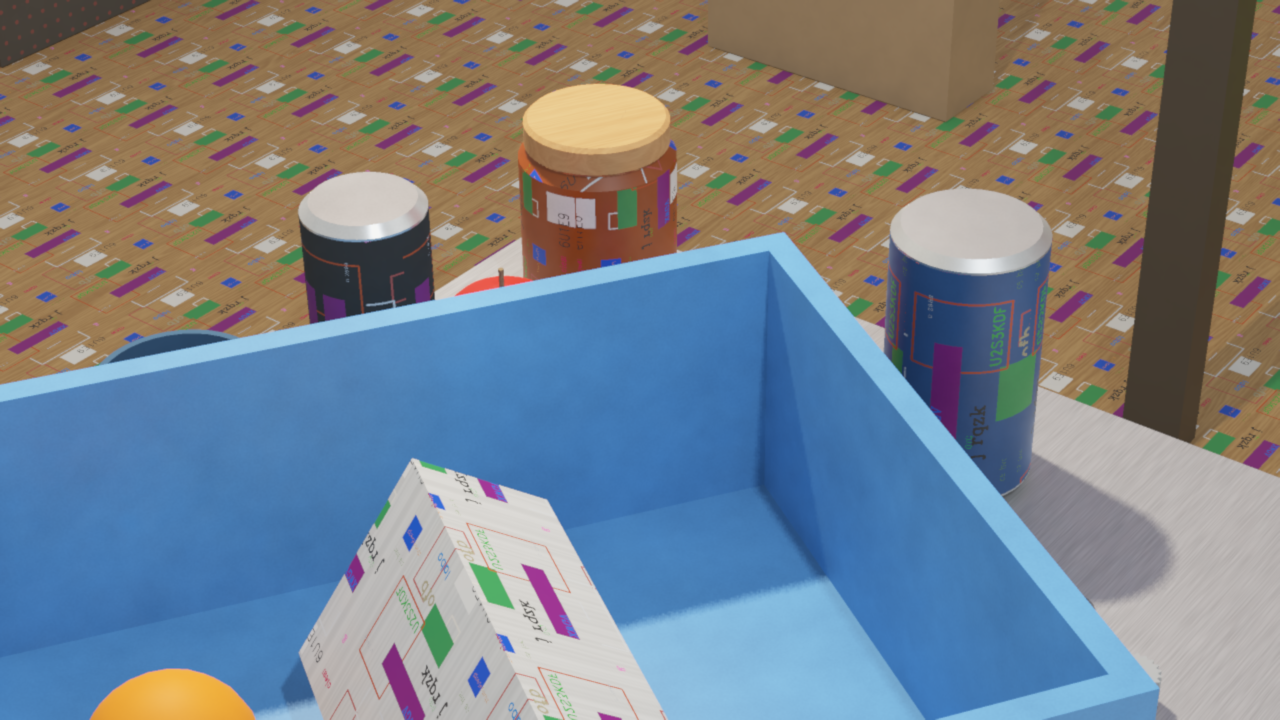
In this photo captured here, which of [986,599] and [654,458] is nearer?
[986,599]

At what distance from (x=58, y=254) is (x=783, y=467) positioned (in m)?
2.142

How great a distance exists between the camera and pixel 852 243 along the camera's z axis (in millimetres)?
2976

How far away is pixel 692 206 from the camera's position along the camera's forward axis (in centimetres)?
305.9

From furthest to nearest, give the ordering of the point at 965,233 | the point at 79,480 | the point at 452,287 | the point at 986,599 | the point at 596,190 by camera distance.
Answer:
the point at 452,287, the point at 596,190, the point at 965,233, the point at 79,480, the point at 986,599

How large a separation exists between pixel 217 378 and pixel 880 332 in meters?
0.358

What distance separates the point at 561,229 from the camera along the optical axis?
111.0 centimetres

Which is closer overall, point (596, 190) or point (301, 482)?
point (301, 482)

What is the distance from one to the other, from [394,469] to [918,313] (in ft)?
0.726

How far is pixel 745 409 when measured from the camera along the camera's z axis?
996mm

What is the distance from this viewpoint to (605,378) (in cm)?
96.3

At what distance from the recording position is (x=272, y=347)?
901mm

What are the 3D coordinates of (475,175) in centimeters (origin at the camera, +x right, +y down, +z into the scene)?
(-21.7, -24.4, 313.6)

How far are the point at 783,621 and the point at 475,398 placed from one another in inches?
5.96

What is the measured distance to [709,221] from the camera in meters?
3.027

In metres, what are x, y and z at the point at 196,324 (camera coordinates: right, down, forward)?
(-0.530, -0.042, 2.835)

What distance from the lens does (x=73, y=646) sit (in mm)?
937
